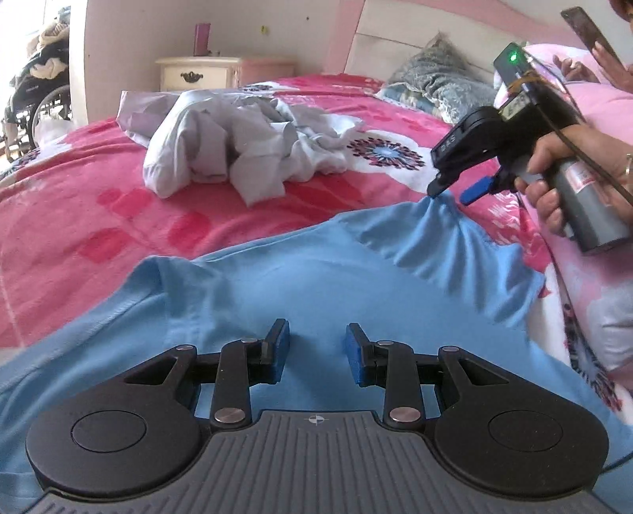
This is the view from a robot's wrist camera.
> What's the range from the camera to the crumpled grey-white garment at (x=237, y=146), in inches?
10.8 in
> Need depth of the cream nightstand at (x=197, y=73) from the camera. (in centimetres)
95.9 cm
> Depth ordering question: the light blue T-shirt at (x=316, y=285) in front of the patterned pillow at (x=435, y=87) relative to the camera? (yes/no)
yes
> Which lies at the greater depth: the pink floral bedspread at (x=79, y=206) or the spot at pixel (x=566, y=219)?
the pink floral bedspread at (x=79, y=206)
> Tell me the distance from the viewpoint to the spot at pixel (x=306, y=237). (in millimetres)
228 mm
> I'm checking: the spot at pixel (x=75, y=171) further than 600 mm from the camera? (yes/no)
no
